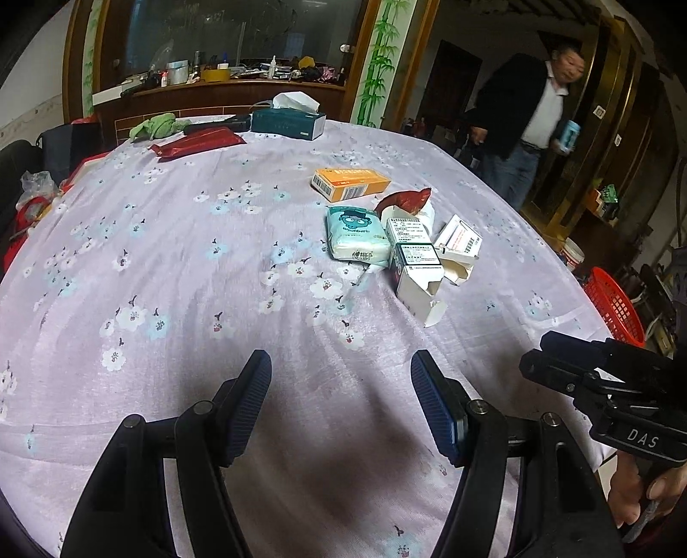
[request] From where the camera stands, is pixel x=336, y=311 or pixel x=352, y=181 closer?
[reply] Pixel x=336, y=311.
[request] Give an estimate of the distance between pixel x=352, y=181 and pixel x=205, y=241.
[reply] About 19.3 centimetres.
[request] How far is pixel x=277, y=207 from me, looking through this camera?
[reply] About 28.7 centimetres.
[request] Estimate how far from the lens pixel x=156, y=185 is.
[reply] About 28.2 centimetres.
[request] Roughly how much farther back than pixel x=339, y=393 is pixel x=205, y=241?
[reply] About 7.1 centimetres.
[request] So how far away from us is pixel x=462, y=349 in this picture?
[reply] About 19.8 centimetres.
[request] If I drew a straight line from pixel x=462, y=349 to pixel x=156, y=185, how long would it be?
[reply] About 41.6 centimetres.
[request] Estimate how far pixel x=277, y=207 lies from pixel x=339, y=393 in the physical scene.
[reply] About 21.7 centimetres.
